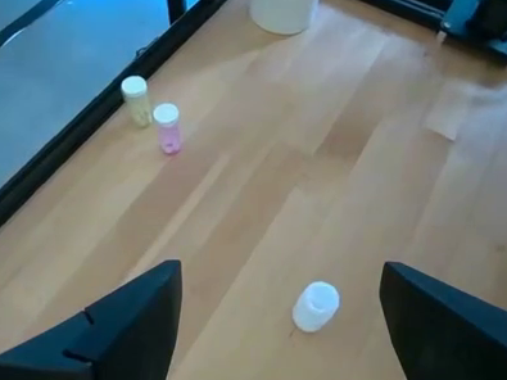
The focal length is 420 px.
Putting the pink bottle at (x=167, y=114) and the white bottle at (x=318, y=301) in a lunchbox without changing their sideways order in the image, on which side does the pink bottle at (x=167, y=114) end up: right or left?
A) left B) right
A) left
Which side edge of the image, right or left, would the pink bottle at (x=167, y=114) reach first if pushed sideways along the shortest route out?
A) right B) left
B) left
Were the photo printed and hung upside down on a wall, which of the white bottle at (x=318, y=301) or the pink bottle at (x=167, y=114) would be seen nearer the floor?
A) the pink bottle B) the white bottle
A) the pink bottle
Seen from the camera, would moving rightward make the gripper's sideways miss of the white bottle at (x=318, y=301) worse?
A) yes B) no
B) no
